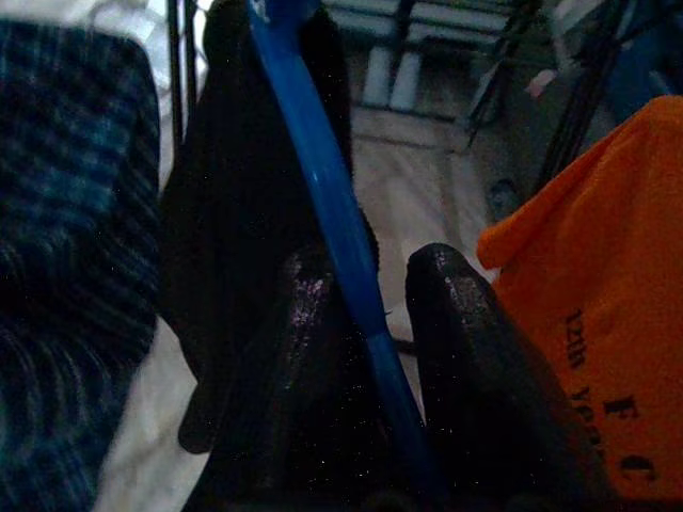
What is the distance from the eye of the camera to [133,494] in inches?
27.53

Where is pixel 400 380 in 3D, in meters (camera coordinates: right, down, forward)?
(0.010, 0.022, 0.073)

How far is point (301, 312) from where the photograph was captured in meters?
0.065

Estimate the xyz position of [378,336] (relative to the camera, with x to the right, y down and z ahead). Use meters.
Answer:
(0.006, 0.014, 0.072)

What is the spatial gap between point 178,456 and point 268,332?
80.0cm

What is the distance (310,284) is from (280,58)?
0.037 m

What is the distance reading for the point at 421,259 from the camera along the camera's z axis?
8.4cm

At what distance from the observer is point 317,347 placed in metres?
0.062

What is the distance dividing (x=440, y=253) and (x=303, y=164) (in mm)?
32

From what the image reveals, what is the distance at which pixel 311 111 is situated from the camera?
0.069m

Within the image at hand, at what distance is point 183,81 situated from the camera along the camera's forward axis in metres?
0.657

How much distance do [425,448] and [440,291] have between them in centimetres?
2.5

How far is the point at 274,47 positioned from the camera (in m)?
0.070

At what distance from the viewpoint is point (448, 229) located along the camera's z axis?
108.3cm

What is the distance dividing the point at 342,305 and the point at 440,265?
20mm

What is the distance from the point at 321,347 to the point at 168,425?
81.9cm

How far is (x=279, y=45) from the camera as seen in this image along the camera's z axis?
70mm

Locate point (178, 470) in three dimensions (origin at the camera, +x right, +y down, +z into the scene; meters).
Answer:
(-0.270, 0.369, 0.725)
